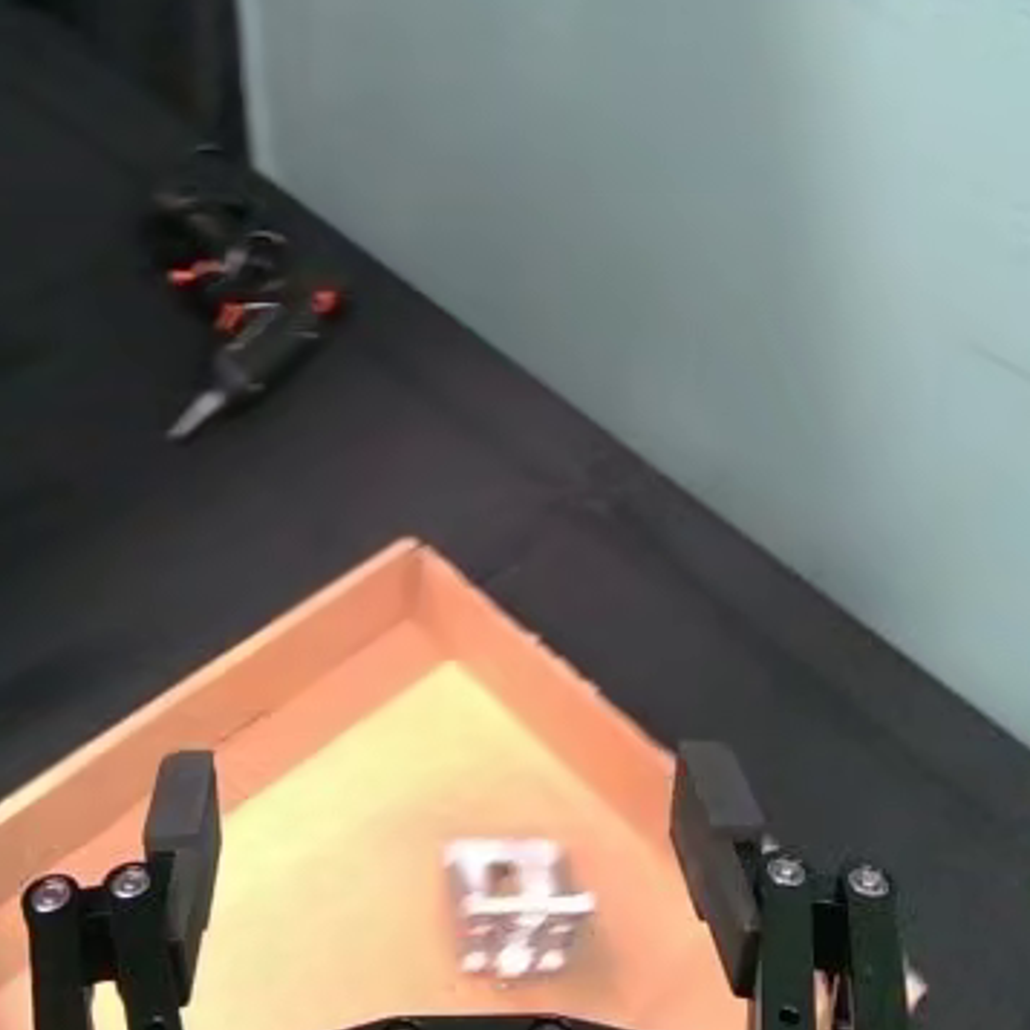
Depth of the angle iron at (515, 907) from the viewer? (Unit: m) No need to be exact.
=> 0.31
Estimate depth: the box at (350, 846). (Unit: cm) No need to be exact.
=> 36
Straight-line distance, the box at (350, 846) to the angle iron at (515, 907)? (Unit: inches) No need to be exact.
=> 3
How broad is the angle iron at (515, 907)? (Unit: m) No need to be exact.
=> 0.04
